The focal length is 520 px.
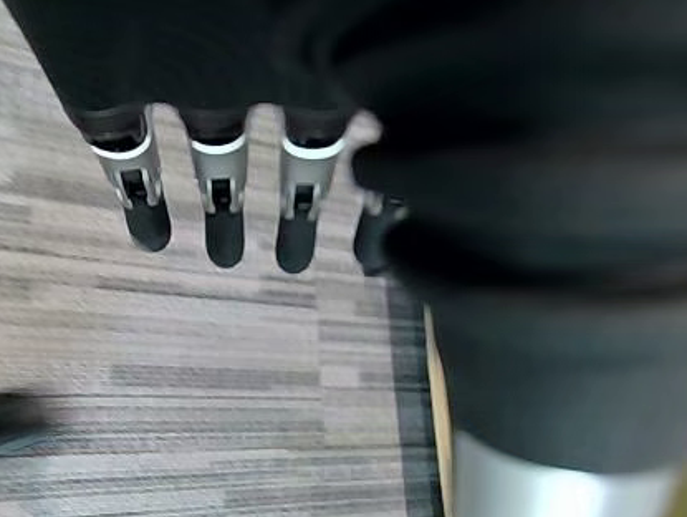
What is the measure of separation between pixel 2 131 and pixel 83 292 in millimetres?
196

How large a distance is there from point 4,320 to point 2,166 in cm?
17.1

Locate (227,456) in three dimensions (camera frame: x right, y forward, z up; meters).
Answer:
(-0.141, 0.593, -0.241)

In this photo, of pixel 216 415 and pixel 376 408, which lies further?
pixel 376 408

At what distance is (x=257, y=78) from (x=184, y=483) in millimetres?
591

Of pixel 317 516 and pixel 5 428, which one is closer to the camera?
pixel 5 428

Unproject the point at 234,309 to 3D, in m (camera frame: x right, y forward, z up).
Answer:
(-0.141, 0.656, -0.065)

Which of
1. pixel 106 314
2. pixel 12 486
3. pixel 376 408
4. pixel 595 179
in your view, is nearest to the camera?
pixel 595 179

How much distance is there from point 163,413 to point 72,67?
566 millimetres

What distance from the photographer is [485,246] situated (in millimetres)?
59

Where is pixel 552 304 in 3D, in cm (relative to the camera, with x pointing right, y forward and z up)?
(2.3, 5.9, -0.5)

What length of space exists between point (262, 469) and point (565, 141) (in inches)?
25.03

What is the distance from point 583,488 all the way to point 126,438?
574 mm

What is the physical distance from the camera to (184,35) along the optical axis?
2.53 inches

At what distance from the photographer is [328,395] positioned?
69.2 centimetres

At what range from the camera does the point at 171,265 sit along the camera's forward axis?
627 millimetres

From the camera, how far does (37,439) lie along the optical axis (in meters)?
0.495

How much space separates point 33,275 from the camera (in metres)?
0.542

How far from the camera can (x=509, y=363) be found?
0.207ft

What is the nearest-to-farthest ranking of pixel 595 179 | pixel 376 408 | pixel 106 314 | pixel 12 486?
pixel 595 179, pixel 12 486, pixel 106 314, pixel 376 408

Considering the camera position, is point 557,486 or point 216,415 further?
point 216,415

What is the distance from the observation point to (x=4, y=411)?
0.487 m

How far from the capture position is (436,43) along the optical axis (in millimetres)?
51
